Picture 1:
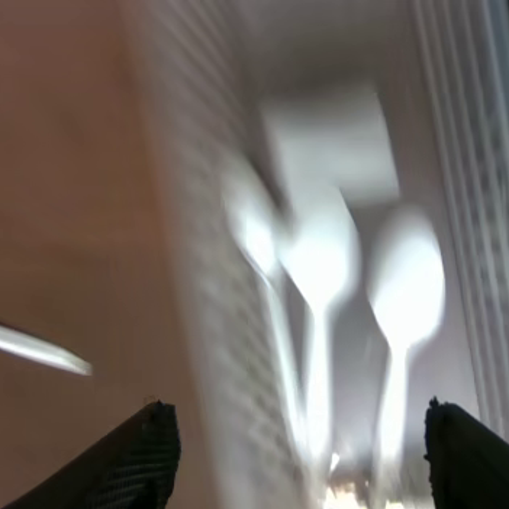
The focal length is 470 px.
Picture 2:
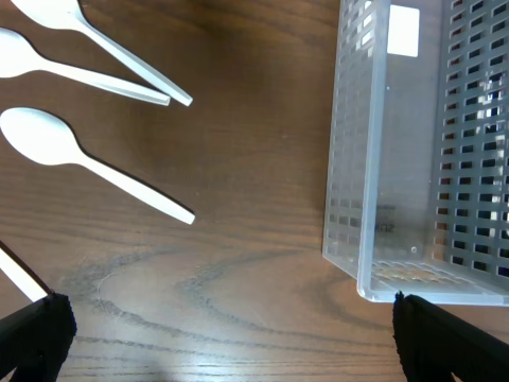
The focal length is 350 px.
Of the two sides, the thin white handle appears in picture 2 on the left.
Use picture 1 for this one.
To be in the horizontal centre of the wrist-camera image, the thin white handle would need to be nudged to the right.
